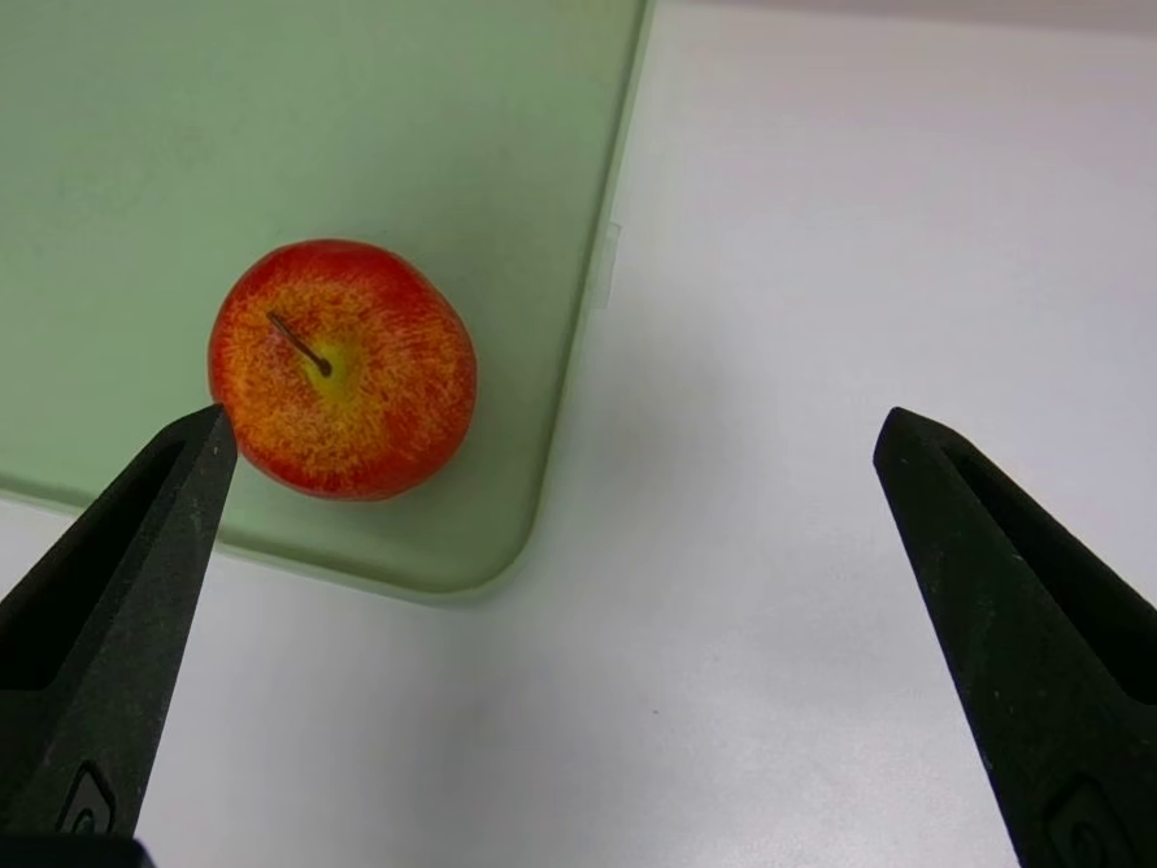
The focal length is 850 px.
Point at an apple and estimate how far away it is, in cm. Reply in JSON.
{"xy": [343, 365], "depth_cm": 23.6}
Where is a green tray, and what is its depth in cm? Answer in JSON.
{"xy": [20, 170], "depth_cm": 34.1}
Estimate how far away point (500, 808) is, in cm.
27.8
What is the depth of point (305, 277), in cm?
23.4
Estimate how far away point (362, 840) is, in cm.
28.5
